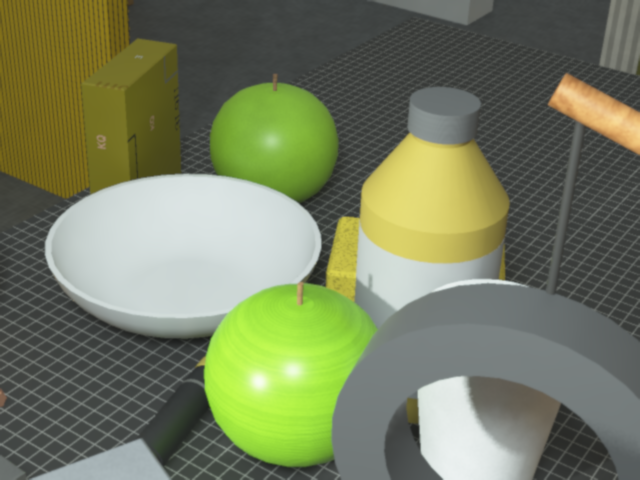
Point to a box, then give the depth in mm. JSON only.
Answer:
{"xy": [133, 116], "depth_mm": 619}

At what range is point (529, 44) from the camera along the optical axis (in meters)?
2.670

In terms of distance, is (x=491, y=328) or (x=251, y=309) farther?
(x=251, y=309)

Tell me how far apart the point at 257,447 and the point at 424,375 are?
0.139 m

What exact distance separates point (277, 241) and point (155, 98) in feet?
0.387

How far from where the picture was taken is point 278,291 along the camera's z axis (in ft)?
1.536

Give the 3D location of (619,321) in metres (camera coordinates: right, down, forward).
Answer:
(0.163, 0.044, 0.586)

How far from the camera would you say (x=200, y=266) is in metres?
0.610

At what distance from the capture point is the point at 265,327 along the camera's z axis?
44.8 centimetres

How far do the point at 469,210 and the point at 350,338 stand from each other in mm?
74

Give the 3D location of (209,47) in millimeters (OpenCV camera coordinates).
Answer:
(-263, -459, 2575)

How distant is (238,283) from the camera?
0.597 m

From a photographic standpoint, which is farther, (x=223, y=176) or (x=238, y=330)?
(x=223, y=176)

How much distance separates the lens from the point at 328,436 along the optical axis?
44.6 centimetres

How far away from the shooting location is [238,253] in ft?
2.031

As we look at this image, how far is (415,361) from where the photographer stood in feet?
1.094

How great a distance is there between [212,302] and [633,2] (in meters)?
1.916

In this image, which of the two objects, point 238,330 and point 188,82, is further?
point 188,82
